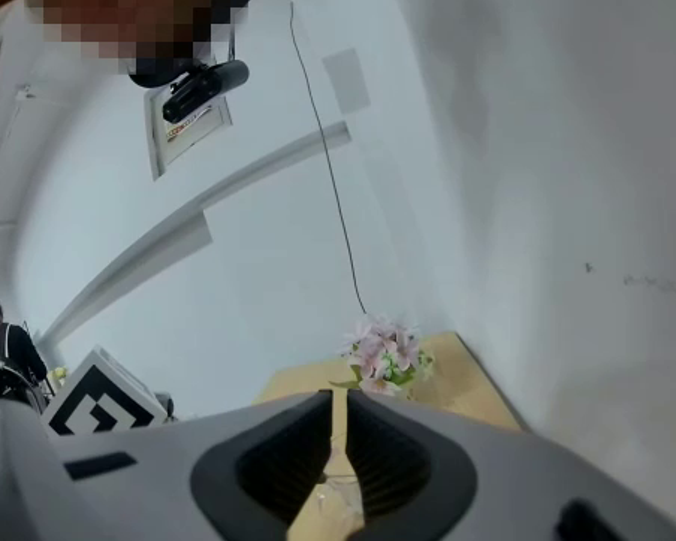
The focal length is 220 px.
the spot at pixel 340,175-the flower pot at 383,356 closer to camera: The flower pot at 383,356.
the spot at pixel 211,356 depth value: 1075 mm.
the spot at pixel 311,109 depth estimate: 700 mm.
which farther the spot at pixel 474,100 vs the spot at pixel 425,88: The spot at pixel 425,88.
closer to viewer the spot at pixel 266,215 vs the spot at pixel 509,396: The spot at pixel 509,396.
